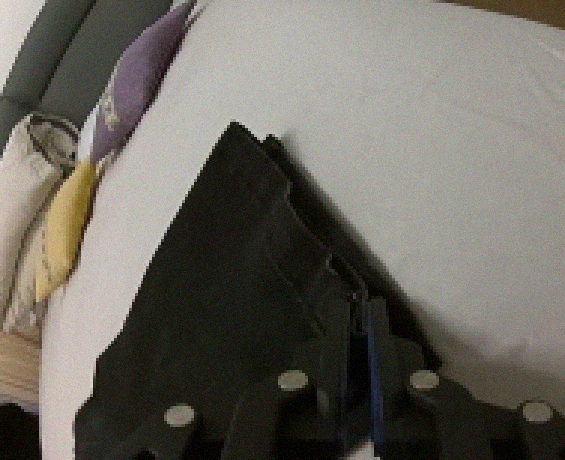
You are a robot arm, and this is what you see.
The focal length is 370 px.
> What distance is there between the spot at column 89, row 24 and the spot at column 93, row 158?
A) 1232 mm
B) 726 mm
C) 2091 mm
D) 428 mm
A) 1232 mm
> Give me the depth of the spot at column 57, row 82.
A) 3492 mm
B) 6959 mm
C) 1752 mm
C) 1752 mm
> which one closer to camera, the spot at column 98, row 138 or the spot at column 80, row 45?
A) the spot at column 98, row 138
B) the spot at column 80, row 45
A) the spot at column 98, row 138
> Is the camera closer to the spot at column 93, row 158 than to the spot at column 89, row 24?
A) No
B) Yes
B) Yes
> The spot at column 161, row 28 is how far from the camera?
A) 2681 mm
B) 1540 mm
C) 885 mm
C) 885 mm
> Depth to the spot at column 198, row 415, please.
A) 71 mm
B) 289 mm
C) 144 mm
A) 71 mm
